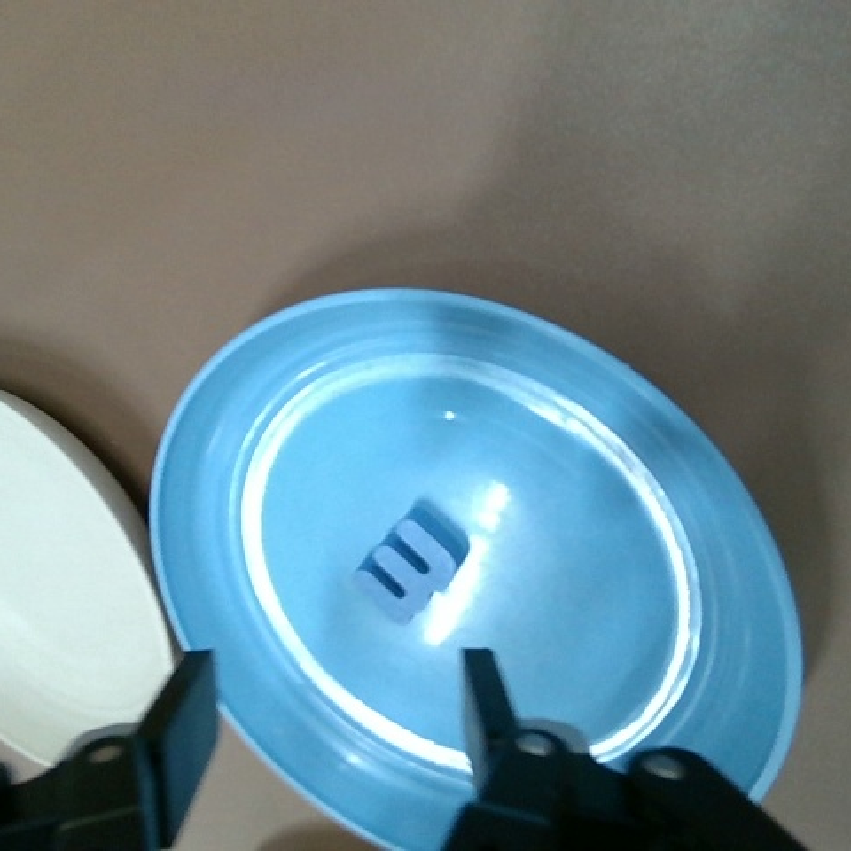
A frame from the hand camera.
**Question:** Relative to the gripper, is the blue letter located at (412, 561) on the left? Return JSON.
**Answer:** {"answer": false}

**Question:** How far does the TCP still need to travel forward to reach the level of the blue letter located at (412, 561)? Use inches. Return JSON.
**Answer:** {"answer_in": 1.8}

